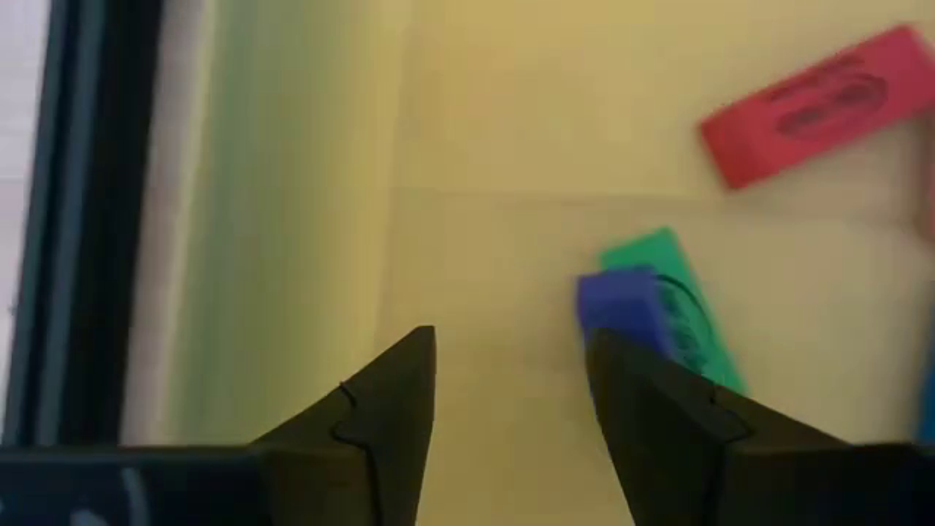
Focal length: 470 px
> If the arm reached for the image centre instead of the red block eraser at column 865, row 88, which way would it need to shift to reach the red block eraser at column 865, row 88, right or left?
right
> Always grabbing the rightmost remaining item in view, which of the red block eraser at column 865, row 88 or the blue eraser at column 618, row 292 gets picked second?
the blue eraser
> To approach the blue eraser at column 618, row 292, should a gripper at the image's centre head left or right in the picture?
right
